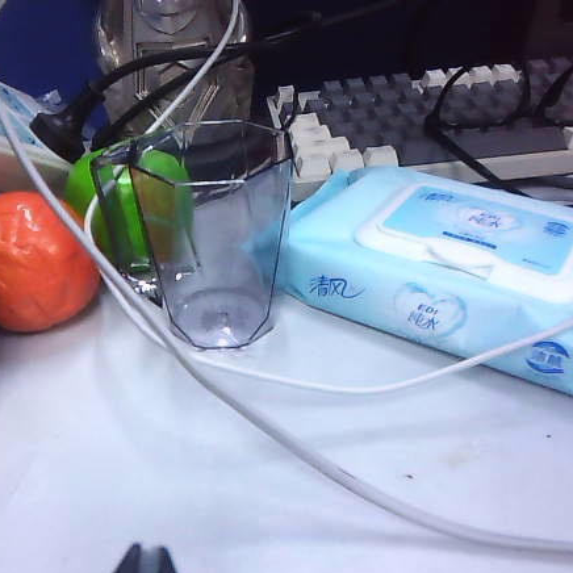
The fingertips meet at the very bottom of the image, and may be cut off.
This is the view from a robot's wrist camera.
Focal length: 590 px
[request] fingers to the keyboard at (360, 121) how far
Report lengths in centimeters.
[reply] 42.9 cm
[request] How far would the fingers have to move in a straight line to touch the blue wipes pack at (460, 268) (centimeters)?
[reply] 25.1 cm
